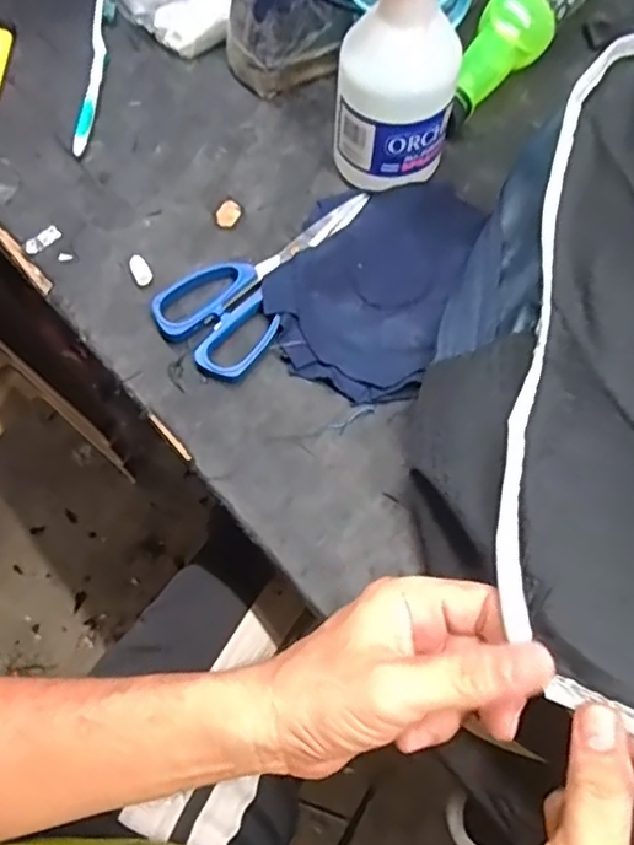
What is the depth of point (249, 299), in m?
0.48
